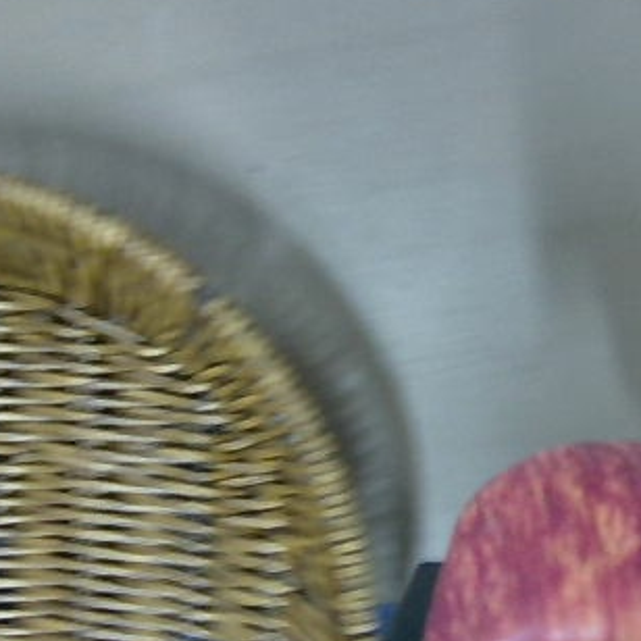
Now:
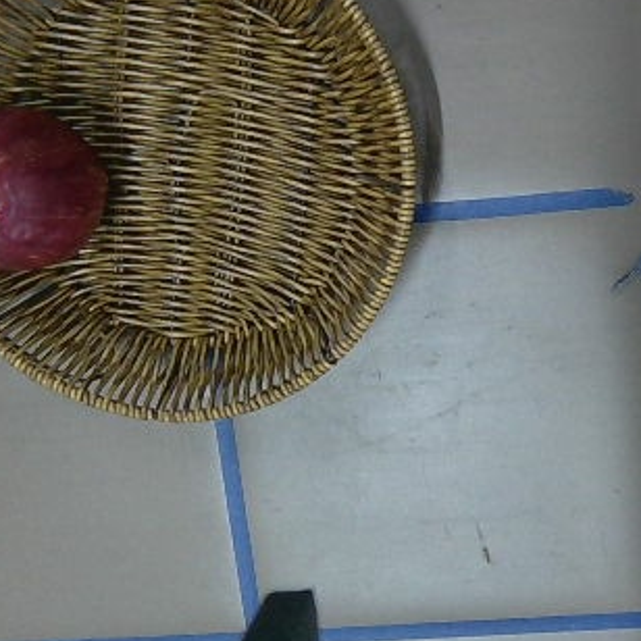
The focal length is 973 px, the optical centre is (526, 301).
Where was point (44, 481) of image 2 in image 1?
out of view
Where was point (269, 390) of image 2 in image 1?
out of view
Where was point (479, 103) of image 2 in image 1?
[483, 439]
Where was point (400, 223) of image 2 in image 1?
out of view
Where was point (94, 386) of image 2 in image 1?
out of view
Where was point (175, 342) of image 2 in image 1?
out of view
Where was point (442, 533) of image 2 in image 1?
out of view
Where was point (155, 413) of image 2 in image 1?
out of view
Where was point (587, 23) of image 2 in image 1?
out of view
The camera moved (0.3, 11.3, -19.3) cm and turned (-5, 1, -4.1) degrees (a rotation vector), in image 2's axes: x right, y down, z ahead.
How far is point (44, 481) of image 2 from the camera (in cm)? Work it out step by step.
Same point in image 1: out of view, so can't triangulate
Depth by eye: about 53.9 cm
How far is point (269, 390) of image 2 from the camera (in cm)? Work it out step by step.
Same point in image 1: out of view, so can't triangulate
Depth by eye: about 48.5 cm
